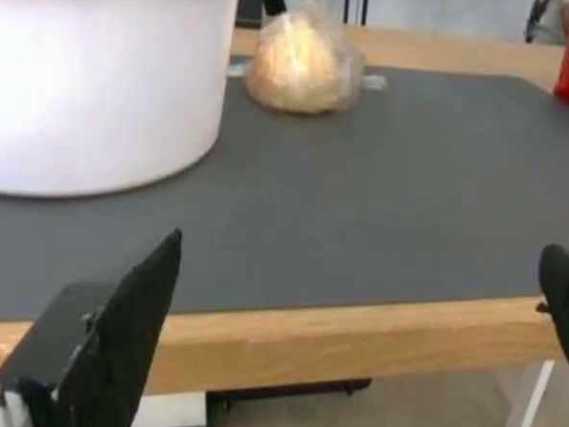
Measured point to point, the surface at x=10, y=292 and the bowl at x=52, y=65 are 9 cm apart.
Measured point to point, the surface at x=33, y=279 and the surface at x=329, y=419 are 109 cm apart.
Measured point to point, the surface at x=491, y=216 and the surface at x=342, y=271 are 13 cm apart.
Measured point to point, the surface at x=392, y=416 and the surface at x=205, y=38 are 112 cm apart.
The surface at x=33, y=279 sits 23 cm from the camera.
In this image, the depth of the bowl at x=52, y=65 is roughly 24 cm.
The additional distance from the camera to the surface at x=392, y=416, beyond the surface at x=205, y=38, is 94 cm.
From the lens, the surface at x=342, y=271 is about 25 cm away.
